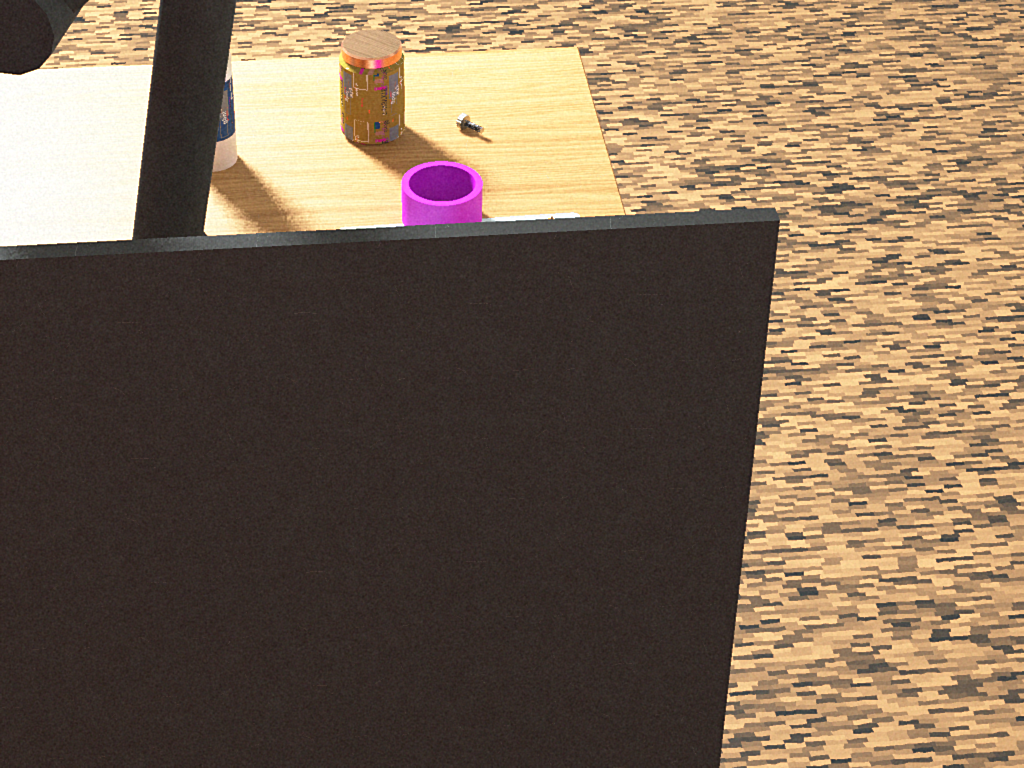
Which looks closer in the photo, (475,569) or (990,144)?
(475,569)

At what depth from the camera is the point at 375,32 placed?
2735 millimetres

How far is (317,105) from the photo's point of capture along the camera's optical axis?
2.83 metres

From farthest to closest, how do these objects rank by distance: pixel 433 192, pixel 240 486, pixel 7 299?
pixel 433 192 → pixel 240 486 → pixel 7 299

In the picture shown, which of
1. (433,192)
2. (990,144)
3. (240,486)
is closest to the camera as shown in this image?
(240,486)

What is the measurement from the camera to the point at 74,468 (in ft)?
6.57

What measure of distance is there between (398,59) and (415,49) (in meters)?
1.98

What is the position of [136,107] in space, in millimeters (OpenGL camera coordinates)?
(-458, 337, -2820)

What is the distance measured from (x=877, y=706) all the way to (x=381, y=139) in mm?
1113

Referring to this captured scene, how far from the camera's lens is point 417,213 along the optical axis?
259.2 centimetres

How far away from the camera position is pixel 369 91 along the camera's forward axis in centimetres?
270.9

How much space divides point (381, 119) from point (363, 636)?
2.596 feet

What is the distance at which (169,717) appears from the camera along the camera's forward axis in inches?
86.63

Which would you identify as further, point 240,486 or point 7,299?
point 240,486

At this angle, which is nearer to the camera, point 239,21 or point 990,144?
point 990,144

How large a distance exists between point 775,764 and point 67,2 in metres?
1.63

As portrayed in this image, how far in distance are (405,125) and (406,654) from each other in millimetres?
837

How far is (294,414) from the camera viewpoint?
1994mm

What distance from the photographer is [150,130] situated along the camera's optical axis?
7.083 ft

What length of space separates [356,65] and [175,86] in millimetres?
603

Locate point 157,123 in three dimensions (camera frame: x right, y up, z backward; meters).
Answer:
(-0.330, 0.242, -2.148)

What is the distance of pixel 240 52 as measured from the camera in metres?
4.64

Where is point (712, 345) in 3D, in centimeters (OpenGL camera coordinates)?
(17.4, 3.3, -200.3)
